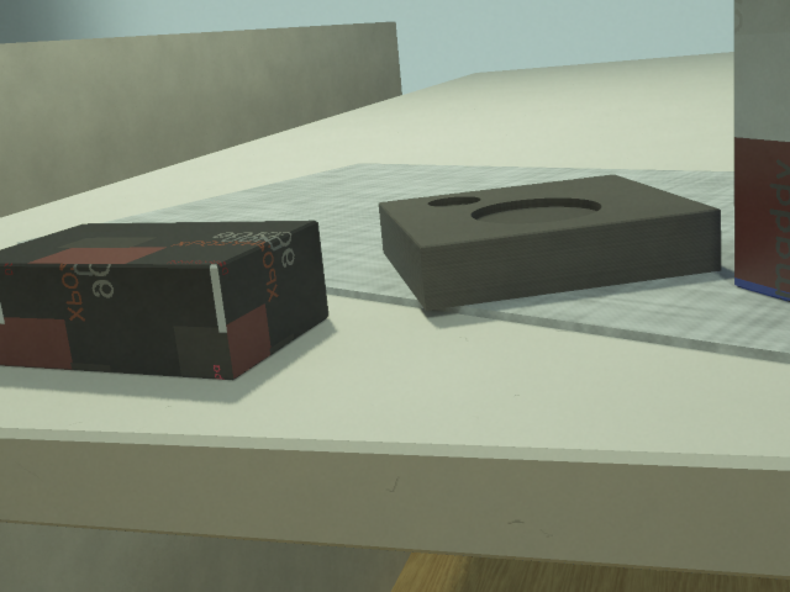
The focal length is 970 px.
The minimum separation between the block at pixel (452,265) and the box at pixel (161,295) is 2.9 centimetres.
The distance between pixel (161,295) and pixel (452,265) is 9.0 centimetres.
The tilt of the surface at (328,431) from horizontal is 0 degrees.
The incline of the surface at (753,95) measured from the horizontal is 90 degrees.
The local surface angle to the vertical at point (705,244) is 0 degrees.
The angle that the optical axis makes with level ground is 15 degrees.
